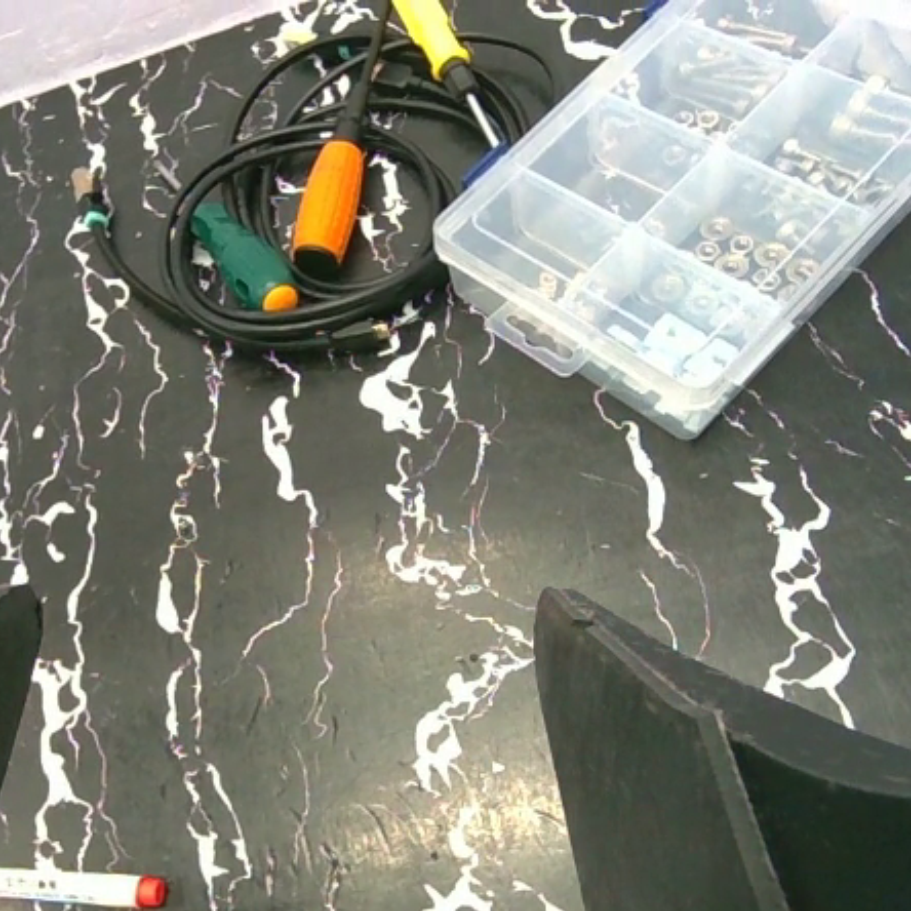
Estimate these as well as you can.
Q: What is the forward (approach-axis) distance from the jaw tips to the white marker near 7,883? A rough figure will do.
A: 2 cm
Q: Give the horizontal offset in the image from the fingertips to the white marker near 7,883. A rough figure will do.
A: left: 11 cm
